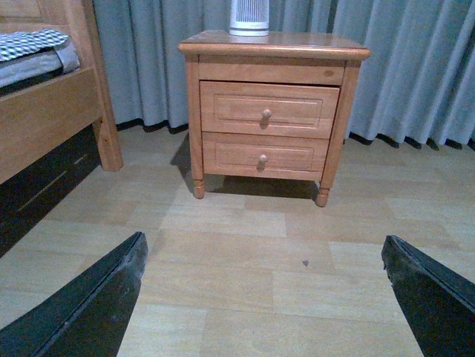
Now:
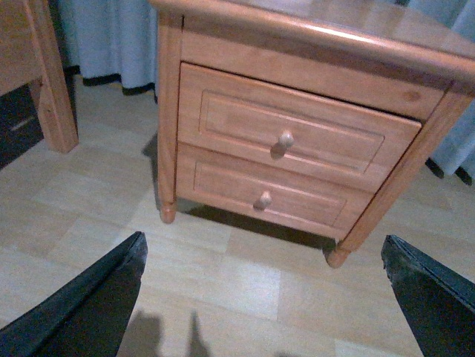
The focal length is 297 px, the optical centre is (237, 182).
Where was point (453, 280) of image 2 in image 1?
on the gripper
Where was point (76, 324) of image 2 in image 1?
on the gripper
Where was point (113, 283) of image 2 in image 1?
on the gripper
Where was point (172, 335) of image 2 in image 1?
out of view
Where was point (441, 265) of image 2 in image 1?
on the gripper
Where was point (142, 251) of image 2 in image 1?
on the gripper
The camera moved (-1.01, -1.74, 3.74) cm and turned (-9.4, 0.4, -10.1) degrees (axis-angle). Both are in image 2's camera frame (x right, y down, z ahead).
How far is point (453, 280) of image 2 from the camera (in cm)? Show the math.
Same point in image 1: it moves with the camera, so can't triangulate
Estimated depth ≈ 7.6 cm
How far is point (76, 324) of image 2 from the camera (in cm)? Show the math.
Same point in image 1: it moves with the camera, so can't triangulate
Estimated depth ≈ 6.5 cm
